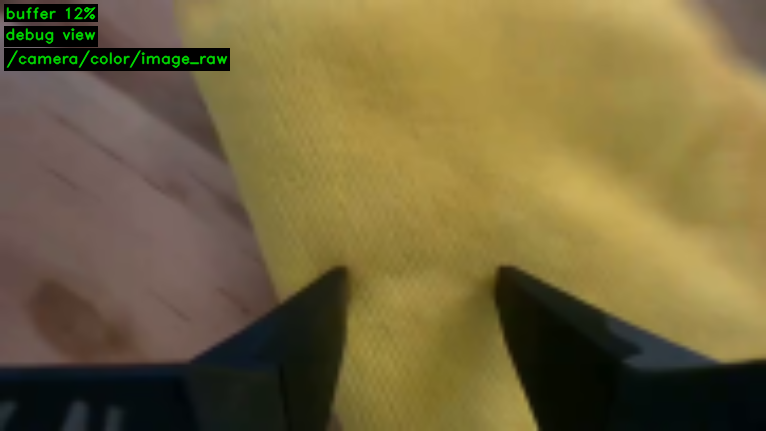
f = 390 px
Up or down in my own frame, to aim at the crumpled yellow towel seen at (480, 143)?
up
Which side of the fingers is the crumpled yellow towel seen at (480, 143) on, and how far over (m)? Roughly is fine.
right by 0.02 metres
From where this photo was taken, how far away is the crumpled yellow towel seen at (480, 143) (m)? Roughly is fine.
0.12 metres
